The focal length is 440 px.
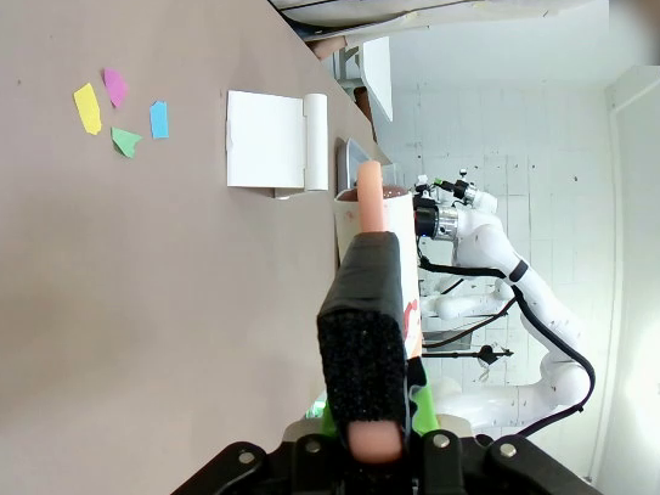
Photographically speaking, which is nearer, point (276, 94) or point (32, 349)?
point (32, 349)

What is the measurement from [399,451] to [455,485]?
1.9 centimetres

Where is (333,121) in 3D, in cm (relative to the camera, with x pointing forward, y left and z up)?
(86.1, -0.6, 25.3)

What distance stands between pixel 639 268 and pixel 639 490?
1927 millimetres

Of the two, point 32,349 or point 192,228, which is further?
point 192,228

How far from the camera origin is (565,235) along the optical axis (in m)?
3.85

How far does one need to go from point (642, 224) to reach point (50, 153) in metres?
4.10

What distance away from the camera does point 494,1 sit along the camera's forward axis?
69.0 centimetres

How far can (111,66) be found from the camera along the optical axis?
0.895 feet

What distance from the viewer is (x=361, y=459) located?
9.6 cm

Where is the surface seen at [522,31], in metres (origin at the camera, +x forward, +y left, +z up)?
(3.073, -1.553, 1.769)

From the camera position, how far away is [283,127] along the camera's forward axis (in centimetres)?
46.8

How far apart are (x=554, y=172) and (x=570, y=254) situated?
0.82 meters

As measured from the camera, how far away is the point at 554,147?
3868mm

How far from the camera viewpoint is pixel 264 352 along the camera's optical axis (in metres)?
0.53

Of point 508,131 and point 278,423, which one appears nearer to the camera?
point 278,423

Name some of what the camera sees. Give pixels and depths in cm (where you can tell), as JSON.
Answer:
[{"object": "roller", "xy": [383, 236]}, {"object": "white folded stand", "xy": [274, 140], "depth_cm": 46.4}]

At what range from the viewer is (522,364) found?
11.998 ft
